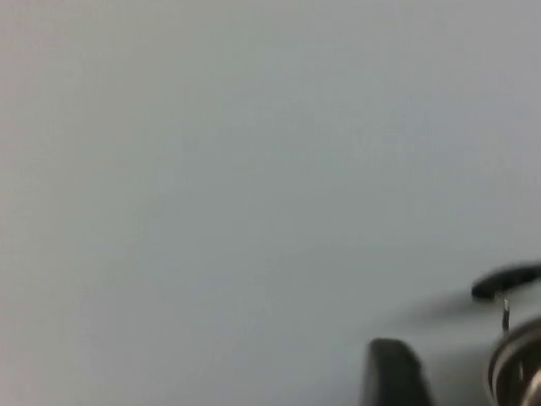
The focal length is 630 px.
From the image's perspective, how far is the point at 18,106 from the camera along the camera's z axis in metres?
0.44

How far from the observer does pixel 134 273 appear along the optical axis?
1.695ft

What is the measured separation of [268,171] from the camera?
489mm

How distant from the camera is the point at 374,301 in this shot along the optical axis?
1.769ft

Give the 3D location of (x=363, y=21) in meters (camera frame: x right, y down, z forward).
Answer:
(0.065, -0.127, 0.450)

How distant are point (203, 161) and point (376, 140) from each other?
134 millimetres

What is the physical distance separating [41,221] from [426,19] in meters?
0.32

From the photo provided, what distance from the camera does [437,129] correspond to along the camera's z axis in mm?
488

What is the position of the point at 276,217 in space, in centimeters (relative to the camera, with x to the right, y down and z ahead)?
(0.5, 1.2, 50.4)

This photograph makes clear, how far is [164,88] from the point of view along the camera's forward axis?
44.9 centimetres

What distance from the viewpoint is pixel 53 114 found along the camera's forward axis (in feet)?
1.46

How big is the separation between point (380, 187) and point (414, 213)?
0.04m

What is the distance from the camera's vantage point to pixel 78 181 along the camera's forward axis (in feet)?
1.54

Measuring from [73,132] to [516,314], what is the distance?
1.287 feet

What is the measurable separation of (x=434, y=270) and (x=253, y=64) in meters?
0.23

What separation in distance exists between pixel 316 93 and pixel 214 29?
0.289 ft

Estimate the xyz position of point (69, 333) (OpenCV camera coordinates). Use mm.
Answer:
(-174, 113, 535)

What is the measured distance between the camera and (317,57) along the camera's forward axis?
45.5cm
